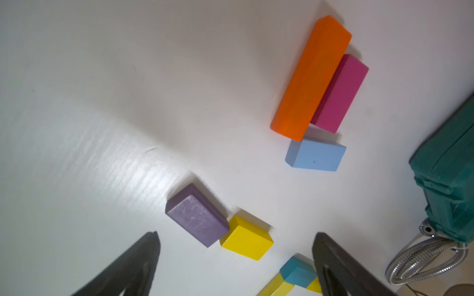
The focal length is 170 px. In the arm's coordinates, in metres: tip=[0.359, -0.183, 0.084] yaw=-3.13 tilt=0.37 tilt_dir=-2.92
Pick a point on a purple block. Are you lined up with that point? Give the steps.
Purple block: pixel (190, 209)
Going straight down, the gripper lands at: (211, 177)
Error right in the image ≈ -0.022 m
Error up in the image ≈ -0.019 m
Image right, in the arm's axes = (cos(yaw), sin(yaw)) = (cos(-3.13), sin(-3.13)) = (-1.000, -0.012)
Image up, in the arm's axes = (-sin(yaw), cos(yaw)) = (0.012, -1.000)
Move = error right · image right + error up · image up = -0.022 · (-1.000, -0.012) + (-0.019) · (0.012, -1.000) = (0.022, 0.019) m
New position = tip + move = (0.359, -0.183) + (0.022, 0.019) = (0.381, -0.164) m
Length of the move = √(0.022² + 0.019²) = 0.029 m
Lined up (within 0.02 m)? 0.029 ≥ 0.02, so no
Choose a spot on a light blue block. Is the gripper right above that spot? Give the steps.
Light blue block: pixel (311, 153)
Going straight down, the gripper lands at: (211, 177)
Error right in the image ≈ 0.096 m
Error up in the image ≈ 0.015 m
Image right, in the arm's axes = (cos(yaw), sin(yaw)) = (cos(-3.13), sin(-3.13)) = (-1.000, -0.012)
Image up, in the arm's axes = (-sin(yaw), cos(yaw)) = (0.012, -1.000)
Move = error right · image right + error up · image up = 0.096 · (-1.000, -0.012) + 0.015 · (0.012, -1.000) = (-0.096, -0.016) m
New position = tip + move = (0.359, -0.183) + (-0.096, -0.016) = (0.263, -0.199) m
Length of the move = √((-0.096)² + (-0.016)²) = 0.097 m
Lined up (within 0.02 m)? 0.097 ≥ 0.02, so no
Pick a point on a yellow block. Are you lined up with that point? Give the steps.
Yellow block: pixel (247, 239)
Going straight down, the gripper lands at: (211, 177)
Error right in the image ≈ 0.031 m
Error up in the image ≈ -0.070 m
Image right, in the arm's axes = (cos(yaw), sin(yaw)) = (cos(-3.13), sin(-3.13)) = (-1.000, -0.012)
Image up, in the arm's axes = (-sin(yaw), cos(yaw)) = (0.012, -1.000)
Move = error right · image right + error up · image up = 0.031 · (-1.000, -0.012) + (-0.070) · (0.012, -1.000) = (-0.032, 0.070) m
New position = tip + move = (0.359, -0.183) + (-0.032, 0.070) = (0.327, -0.113) m
Length of the move = √((-0.032)² + 0.070²) = 0.077 m
Lined up (within 0.02 m)? 0.077 ≥ 0.02, so no
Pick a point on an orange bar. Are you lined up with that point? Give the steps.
Orange bar: pixel (329, 38)
Going straight down, the gripper lands at: (211, 177)
Error right in the image ≈ 0.094 m
Error up in the image ≈ 0.106 m
Image right, in the arm's axes = (cos(yaw), sin(yaw)) = (cos(-3.13), sin(-3.13)) = (-1.000, -0.012)
Image up, in the arm's axes = (-sin(yaw), cos(yaw)) = (0.012, -1.000)
Move = error right · image right + error up · image up = 0.094 · (-1.000, -0.012) + 0.106 · (0.012, -1.000) = (-0.093, -0.107) m
New position = tip + move = (0.359, -0.183) + (-0.093, -0.107) = (0.266, -0.290) m
Length of the move = √((-0.093)² + (-0.107)²) = 0.142 m
Lined up (within 0.02 m)? 0.142 ≥ 0.02, so no
